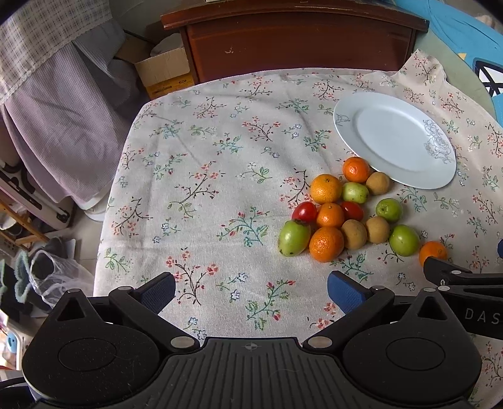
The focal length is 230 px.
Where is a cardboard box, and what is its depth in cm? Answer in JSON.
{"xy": [165, 73], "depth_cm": 44.0}
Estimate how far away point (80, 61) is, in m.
0.30
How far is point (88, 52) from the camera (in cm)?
30.2
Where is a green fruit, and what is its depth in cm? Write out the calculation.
Pixel: (294, 238)
Edges: (284, 255), (302, 221)
Span in the image = √((302 − 284)² + (255 − 221)²) = 38 px
Physical span ≈ 3.4 cm
Distance = focal length × physical span / span in the image = 230 × 3.4 / 38 = 20.6 cm
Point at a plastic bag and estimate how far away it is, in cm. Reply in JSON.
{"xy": [69, 274], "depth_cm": 43.1}
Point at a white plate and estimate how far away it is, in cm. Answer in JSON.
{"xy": [385, 130], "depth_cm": 29.0}
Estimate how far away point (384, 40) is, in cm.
30.1
